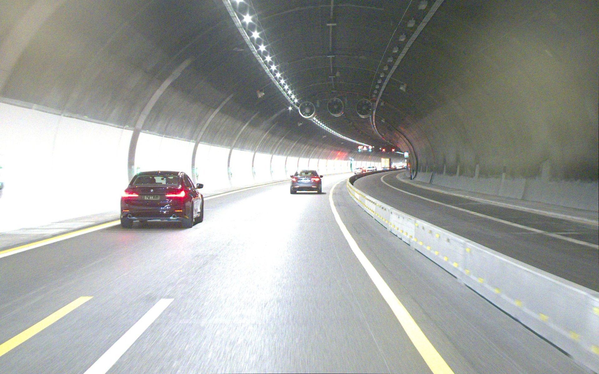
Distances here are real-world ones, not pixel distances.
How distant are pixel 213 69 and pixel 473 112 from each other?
752 inches

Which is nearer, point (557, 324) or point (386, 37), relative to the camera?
point (557, 324)

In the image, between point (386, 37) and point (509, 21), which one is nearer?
point (509, 21)

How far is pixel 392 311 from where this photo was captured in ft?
37.3

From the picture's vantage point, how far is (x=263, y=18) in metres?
43.1

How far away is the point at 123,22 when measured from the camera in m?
29.2

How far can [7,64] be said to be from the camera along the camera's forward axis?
76.3 feet

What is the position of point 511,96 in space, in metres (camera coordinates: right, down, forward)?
(9.57, -3.85, 47.72)

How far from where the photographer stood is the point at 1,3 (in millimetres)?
20540

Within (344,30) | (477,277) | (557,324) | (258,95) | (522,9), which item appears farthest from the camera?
(258,95)

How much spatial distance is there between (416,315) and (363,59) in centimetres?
5537

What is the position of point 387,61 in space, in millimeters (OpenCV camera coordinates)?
(5344, -7238, 63899)

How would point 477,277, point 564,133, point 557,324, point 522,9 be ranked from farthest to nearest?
1. point 564,133
2. point 522,9
3. point 477,277
4. point 557,324

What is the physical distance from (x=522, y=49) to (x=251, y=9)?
398 inches

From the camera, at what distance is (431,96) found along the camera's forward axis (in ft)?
235

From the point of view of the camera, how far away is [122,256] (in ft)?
60.7

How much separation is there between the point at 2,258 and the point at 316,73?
56.6 metres

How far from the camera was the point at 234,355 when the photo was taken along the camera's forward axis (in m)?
8.78

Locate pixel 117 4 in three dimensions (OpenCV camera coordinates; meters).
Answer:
(-4.62, -4.55, 27.34)

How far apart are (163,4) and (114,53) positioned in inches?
78.2

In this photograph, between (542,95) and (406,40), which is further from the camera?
(406,40)

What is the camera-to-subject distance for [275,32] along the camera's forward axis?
1896 inches

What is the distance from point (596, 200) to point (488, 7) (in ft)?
24.4
